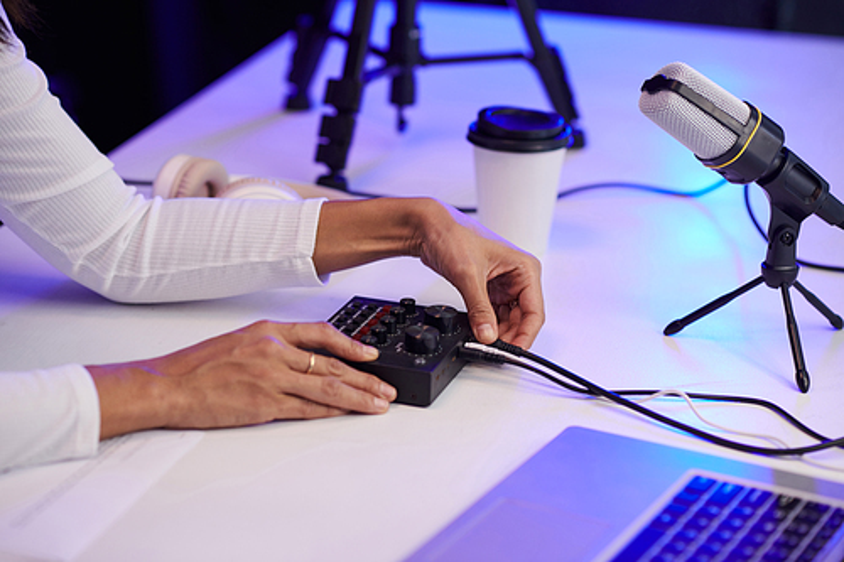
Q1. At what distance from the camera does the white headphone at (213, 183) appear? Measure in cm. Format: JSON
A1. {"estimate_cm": 117.5}

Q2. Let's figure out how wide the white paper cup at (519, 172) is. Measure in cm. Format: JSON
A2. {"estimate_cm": 7.6}

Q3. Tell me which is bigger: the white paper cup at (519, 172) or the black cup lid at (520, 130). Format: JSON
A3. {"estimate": "white paper cup"}

